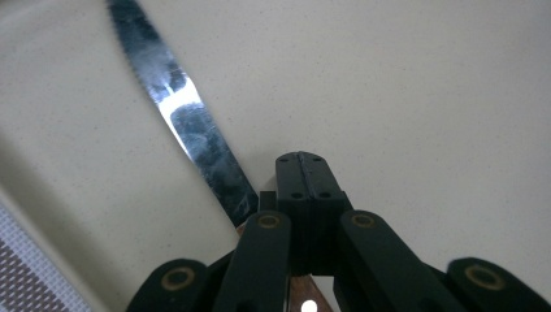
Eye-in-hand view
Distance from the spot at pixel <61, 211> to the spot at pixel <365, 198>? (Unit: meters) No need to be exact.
~0.13 m.

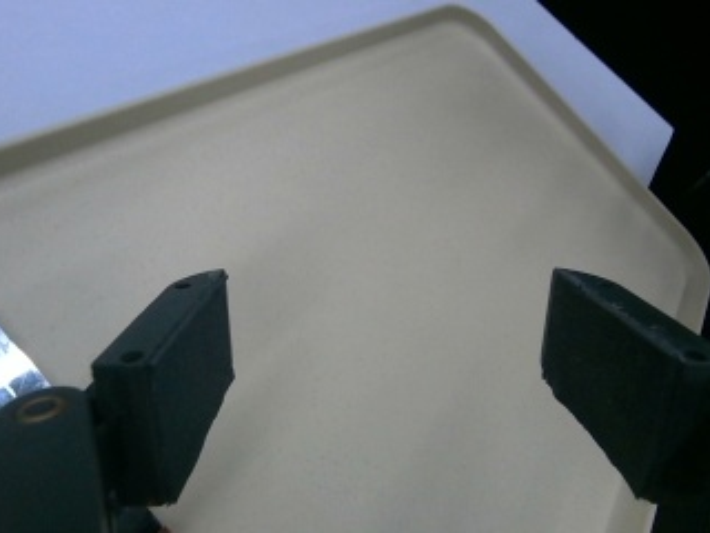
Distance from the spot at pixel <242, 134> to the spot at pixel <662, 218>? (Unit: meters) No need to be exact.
~0.31 m.

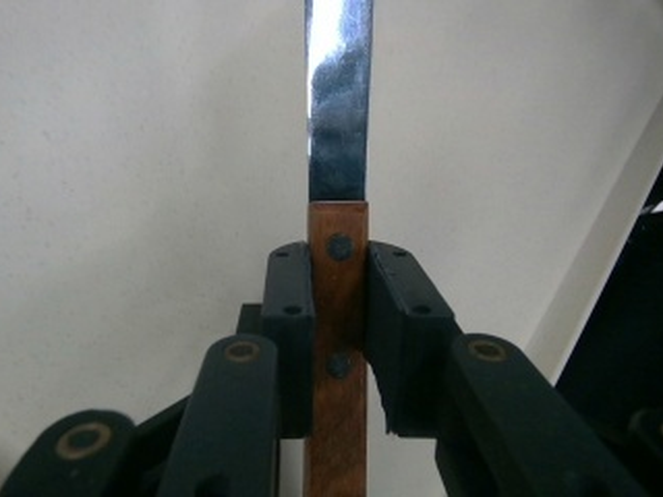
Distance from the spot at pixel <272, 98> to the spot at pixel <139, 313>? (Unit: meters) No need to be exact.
~0.09 m.

